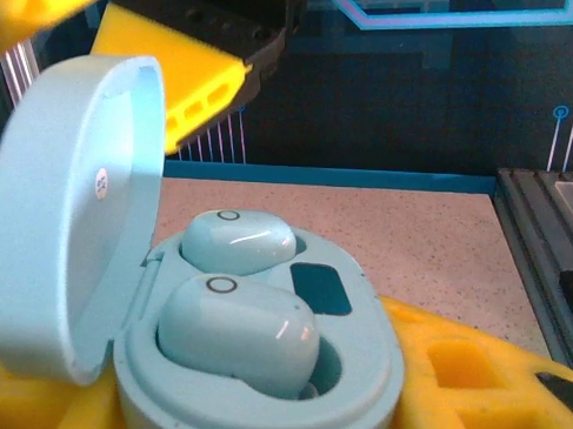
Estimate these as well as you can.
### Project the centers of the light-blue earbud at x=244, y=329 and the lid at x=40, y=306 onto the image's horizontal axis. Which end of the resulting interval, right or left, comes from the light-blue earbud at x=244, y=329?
Right

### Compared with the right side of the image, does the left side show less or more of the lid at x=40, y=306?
More

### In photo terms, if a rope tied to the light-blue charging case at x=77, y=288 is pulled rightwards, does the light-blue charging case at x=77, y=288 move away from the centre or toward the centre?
Toward the centre

